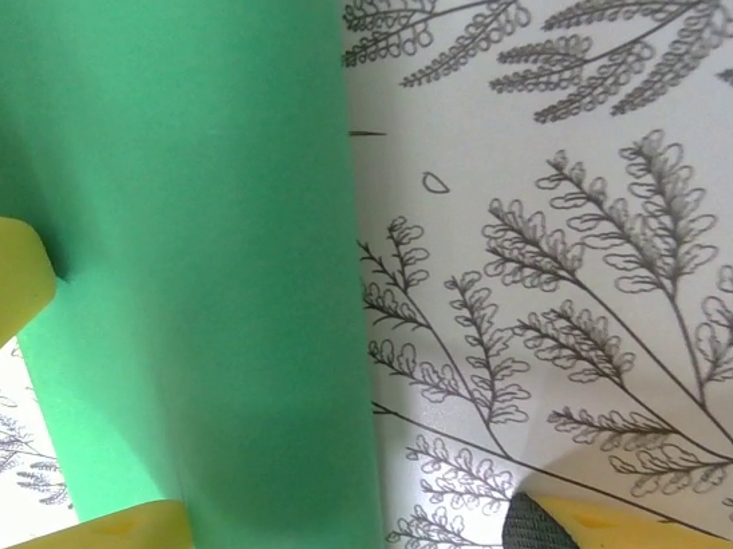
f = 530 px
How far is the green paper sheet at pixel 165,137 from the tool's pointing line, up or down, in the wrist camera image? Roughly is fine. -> 64mm up
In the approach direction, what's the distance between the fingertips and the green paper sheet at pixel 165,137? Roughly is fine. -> about 11mm
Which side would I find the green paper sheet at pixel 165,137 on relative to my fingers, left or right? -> left
